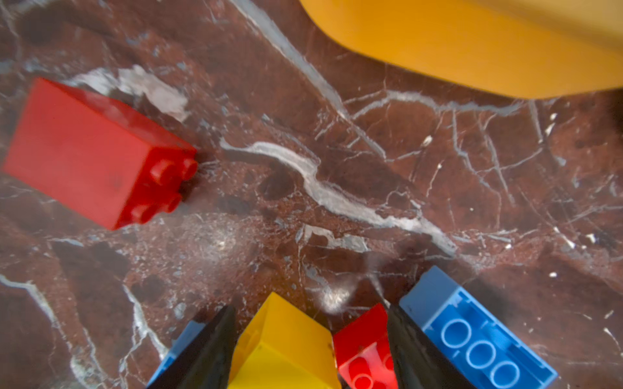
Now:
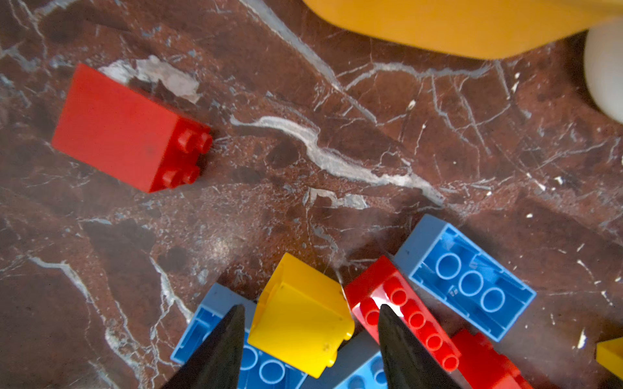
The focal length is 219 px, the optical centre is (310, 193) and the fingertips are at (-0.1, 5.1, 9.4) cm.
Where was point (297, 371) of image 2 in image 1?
out of view
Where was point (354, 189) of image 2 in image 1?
[354, 230]
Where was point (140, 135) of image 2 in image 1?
[104, 165]
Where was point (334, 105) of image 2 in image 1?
[338, 134]
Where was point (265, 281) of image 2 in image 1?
[247, 321]
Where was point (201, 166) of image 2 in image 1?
[185, 191]
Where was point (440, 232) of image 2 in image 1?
[450, 297]
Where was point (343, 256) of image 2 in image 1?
[337, 301]
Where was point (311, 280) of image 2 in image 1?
[296, 333]
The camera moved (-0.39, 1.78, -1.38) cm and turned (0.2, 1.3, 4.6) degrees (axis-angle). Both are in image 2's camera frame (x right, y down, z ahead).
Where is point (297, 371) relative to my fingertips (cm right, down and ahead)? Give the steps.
Match in image 1: out of view, so can't triangulate
Depth by eye ~ 11.5 cm
Right of the camera ~ -0.7 cm
Down from the camera ~ 8.8 cm
From the fingertips = (right, down, depth) - fingertips = (-0.7, 8.8, 11.5) - (-0.1, 5.1, 9.4) = (-0.6, 3.7, 2.1) cm
Between the fingers? no
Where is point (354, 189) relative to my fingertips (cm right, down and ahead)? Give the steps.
Match in image 1: (354, 230)
Lens distortion: small
Without the rotation = (354, 230) rotated by (-0.2, -1.3, -4.6) degrees = (352, 227)
Disparity in y = 227 - 189 = 38 px
Pixels from centre = 227 - 193 = 34 px
Depth = (focal length * move down - pixels from centre * move ahead) / disparity = (219 * 1.78 - 34 * (-1.38)) / 38 = (389.82 - (-46.92)) / 38 = 436.74 / 38 = 11.5 cm
Right of the camera = (x - centre x) * depth / focal length = (354 - 310) * 11.5 / 219 = 2.3 cm
Down from the camera = (y - centre y) * depth / focal length = (189 - 193) * 11.5 / 219 = -0.2 cm
From the fingertips = (right, down, depth) - fingertips = (2.3, -0.2, 11.5) - (-0.1, 5.1, 9.4) = (2.4, -5.3, 2.1) cm
Between the fingers? no
